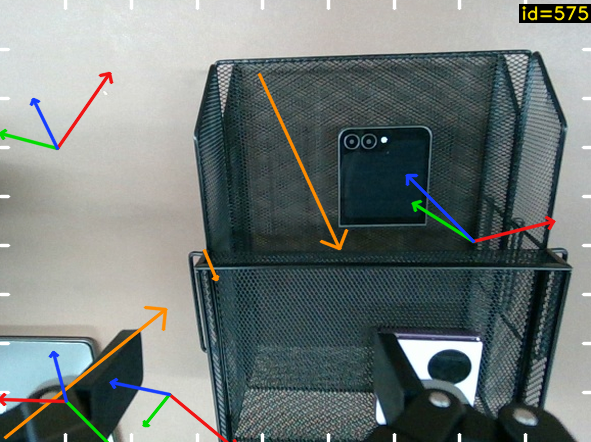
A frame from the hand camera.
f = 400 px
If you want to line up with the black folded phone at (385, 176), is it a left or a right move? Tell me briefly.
Right, that's it.
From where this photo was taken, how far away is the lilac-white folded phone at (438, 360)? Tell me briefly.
Close to 291 millimetres.
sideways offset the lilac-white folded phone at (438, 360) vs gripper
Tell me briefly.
Estimate: 124 millimetres to the right.
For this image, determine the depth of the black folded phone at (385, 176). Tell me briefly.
Roughly 311 millimetres from the viewpoint.
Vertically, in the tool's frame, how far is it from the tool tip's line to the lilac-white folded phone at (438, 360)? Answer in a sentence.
It's 75 millimetres down.
